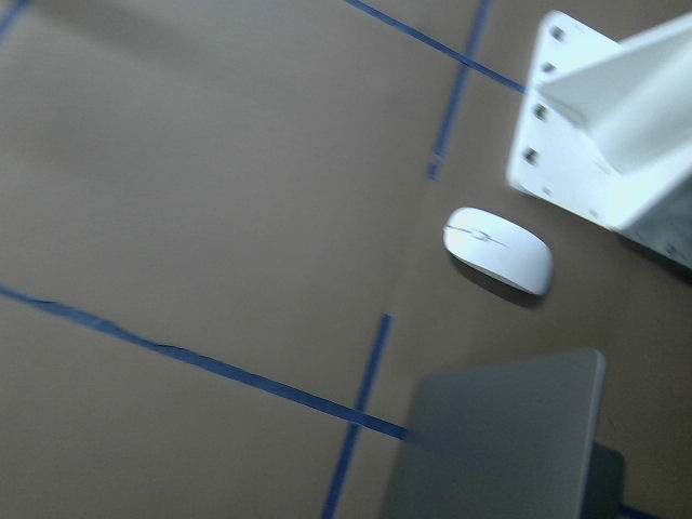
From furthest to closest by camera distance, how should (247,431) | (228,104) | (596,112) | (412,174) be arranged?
(596,112) → (412,174) → (228,104) → (247,431)

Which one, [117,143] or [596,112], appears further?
[596,112]

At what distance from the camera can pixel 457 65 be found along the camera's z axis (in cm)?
54.7

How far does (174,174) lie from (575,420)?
1.143ft

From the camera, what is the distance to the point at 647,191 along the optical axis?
1.679 feet

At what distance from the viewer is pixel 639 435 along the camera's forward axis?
18.88 inches

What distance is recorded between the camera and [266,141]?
458 mm

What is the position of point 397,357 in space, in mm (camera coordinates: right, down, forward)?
(44, 82, 435)

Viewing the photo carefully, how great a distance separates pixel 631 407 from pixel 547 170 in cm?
25.0

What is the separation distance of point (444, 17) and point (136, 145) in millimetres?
362

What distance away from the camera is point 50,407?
0.354 m

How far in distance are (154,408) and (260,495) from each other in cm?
10.2

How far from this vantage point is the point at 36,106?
1.339 ft

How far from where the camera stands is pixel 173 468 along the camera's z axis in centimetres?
36.5

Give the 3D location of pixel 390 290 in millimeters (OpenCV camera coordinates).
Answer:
(40, 25, 451)

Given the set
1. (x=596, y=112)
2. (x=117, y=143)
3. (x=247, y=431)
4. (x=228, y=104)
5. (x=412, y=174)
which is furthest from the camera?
(x=596, y=112)

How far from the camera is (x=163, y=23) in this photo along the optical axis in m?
0.461

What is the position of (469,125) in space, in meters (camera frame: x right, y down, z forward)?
(0.130, -0.144, 0.530)

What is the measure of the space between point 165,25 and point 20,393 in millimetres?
335

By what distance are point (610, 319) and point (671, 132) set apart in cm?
19.1

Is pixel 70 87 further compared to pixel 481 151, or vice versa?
pixel 481 151

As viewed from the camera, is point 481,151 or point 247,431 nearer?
point 247,431

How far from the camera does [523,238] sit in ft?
1.574
